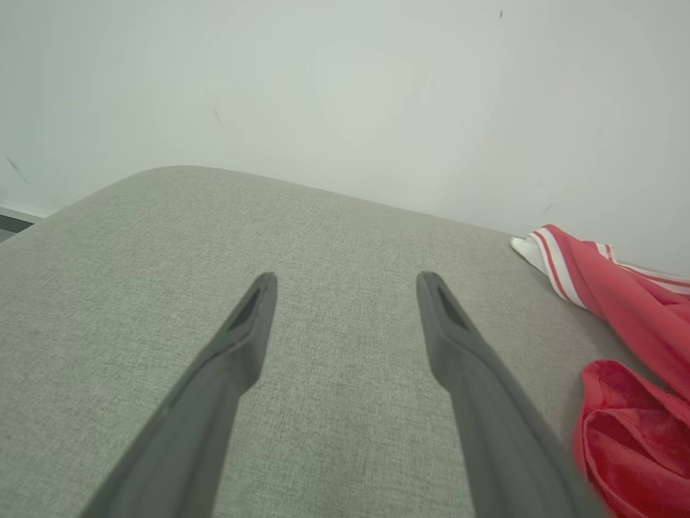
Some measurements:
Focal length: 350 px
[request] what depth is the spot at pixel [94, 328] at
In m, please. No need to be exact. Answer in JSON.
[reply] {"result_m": 0.21}
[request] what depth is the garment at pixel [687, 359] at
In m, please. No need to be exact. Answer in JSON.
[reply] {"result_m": 0.19}
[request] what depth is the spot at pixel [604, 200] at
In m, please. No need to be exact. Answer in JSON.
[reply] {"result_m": 0.56}
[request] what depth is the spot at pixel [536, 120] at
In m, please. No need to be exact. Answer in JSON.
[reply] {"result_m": 0.52}
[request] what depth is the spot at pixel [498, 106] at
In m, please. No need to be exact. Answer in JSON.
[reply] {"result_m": 0.52}
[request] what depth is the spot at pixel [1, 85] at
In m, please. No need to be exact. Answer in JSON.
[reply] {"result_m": 0.61}
